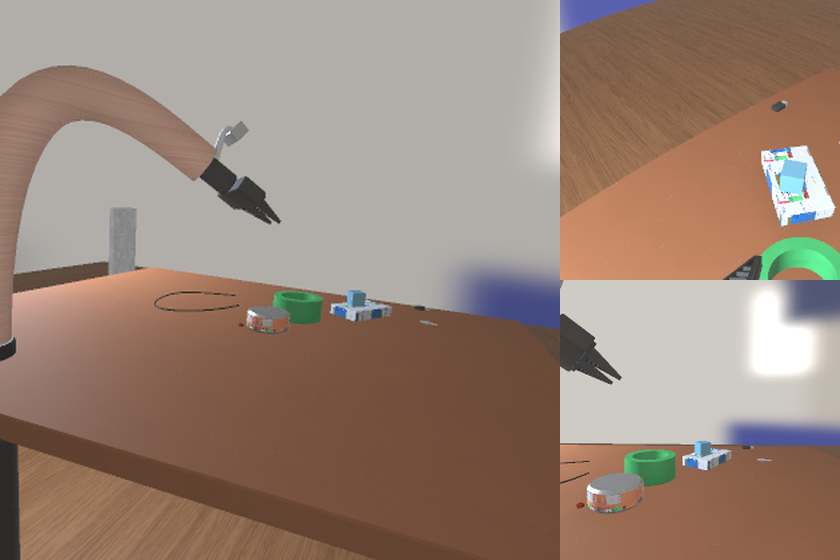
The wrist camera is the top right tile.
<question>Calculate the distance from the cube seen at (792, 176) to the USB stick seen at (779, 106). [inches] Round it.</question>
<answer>10</answer>
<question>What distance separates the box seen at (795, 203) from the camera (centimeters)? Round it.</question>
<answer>41</answer>
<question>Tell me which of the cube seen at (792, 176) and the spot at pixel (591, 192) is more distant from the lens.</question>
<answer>spot at pixel (591, 192)</answer>
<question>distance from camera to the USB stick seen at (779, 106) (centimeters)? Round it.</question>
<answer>61</answer>
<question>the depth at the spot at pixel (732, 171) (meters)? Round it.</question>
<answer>0.50</answer>
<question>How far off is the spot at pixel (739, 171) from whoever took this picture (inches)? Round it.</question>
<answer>20</answer>
